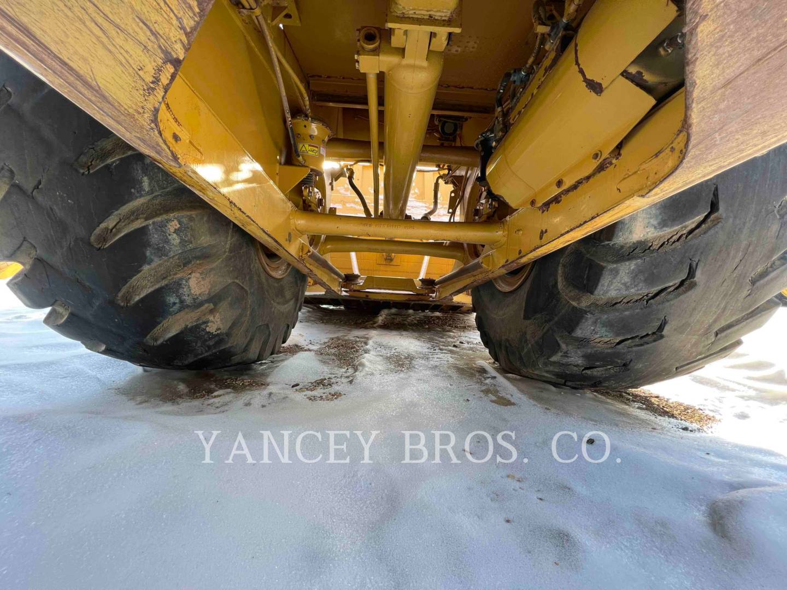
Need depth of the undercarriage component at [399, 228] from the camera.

1.64 m

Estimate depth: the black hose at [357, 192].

2.54 m

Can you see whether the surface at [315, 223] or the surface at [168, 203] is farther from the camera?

the surface at [315, 223]

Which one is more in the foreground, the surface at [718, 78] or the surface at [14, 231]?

the surface at [718, 78]

